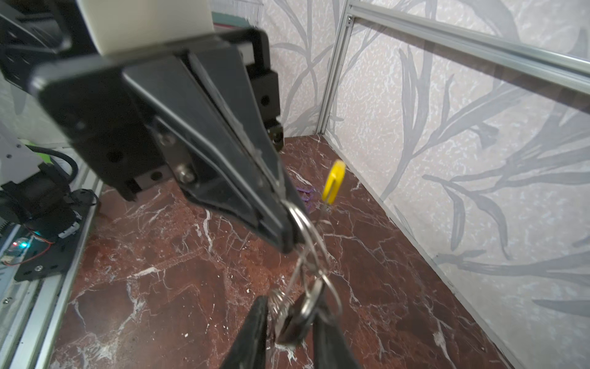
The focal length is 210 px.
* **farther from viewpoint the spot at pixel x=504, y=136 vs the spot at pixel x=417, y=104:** spot at pixel x=417, y=104
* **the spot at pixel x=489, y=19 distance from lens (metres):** 0.368
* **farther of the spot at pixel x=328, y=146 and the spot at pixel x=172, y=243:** spot at pixel x=328, y=146
